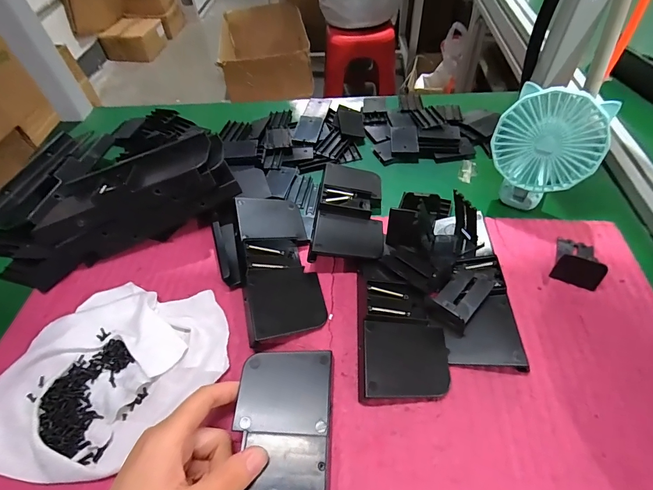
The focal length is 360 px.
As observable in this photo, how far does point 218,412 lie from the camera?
0.968 feet

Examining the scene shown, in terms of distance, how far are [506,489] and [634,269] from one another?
251mm

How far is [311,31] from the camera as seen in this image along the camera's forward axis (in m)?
2.400

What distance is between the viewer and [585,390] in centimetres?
29.0

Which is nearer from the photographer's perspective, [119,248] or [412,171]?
[119,248]

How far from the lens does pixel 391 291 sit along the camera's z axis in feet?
1.106

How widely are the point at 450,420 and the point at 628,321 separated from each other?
0.193 meters

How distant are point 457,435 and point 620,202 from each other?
14.33 inches

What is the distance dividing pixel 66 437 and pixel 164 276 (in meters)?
0.157

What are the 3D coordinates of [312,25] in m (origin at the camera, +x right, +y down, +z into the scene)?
(-0.092, -1.470, 2.422)

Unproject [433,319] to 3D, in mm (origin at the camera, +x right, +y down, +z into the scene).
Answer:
(97, 68, 327)

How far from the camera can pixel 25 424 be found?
28.8 cm

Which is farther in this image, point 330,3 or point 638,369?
point 330,3

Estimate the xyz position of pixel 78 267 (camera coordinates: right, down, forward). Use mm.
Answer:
(-266, 24, 388)

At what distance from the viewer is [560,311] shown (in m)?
0.332

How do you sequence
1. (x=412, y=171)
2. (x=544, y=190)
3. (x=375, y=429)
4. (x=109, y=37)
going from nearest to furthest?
1. (x=375, y=429)
2. (x=544, y=190)
3. (x=412, y=171)
4. (x=109, y=37)

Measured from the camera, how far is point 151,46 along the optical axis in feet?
7.179

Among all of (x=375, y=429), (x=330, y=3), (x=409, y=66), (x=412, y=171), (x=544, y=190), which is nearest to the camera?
(x=375, y=429)

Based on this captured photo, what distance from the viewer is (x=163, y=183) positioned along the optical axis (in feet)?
1.162

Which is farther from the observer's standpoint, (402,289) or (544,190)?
(544,190)

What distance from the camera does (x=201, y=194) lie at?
0.384 m

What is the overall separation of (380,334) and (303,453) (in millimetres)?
114

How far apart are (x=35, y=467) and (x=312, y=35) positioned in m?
2.636
